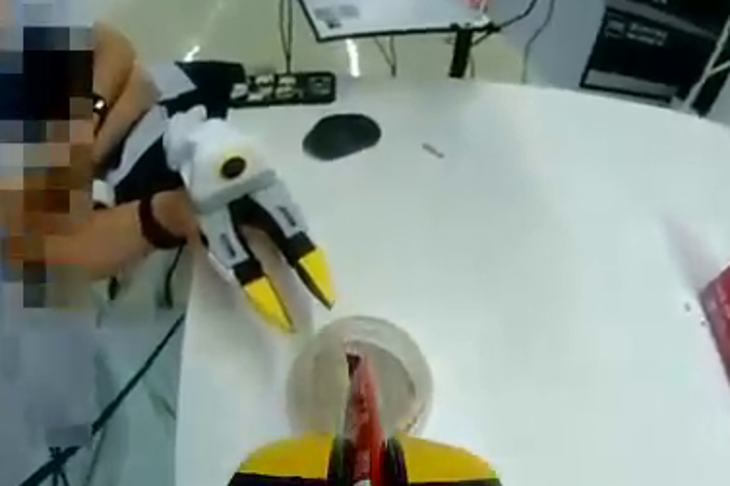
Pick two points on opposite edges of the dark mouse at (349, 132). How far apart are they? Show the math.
Physical size: about 10.2 cm
Opposite edges: (305, 147), (377, 123)
Size in pixels = sqrt((377 - 305)^2 + (147 - 123)^2) = 76 px
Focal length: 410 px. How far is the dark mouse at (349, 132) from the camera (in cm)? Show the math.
Depth = focal length * physical size / size in pixels = 410 * 10.2 / 76 = 55.0 cm
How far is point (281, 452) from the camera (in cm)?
9.3
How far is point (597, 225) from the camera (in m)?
0.466
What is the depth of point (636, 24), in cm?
155.6
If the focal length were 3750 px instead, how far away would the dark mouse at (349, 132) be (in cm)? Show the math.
Depth = focal length * physical size / size in pixels = 3750 * 10.2 / 76 = 503.3 cm
